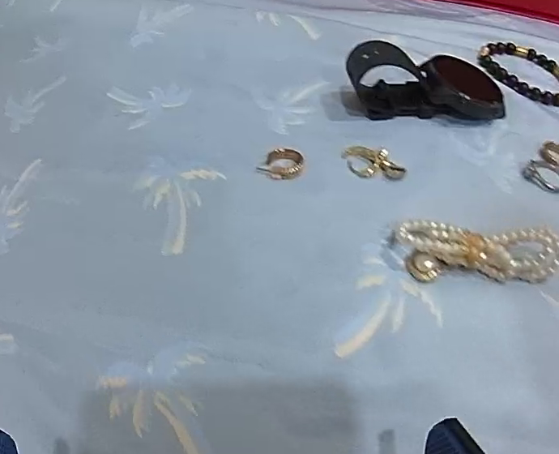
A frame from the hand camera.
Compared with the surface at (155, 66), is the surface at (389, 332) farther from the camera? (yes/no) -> No
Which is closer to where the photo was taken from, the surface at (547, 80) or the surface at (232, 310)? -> surface at (232, 310)
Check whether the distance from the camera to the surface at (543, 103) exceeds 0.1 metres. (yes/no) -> Yes
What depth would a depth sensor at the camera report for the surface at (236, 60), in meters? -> 0.287
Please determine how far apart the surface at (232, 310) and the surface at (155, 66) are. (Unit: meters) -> 0.181
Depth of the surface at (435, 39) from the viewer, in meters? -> 0.301
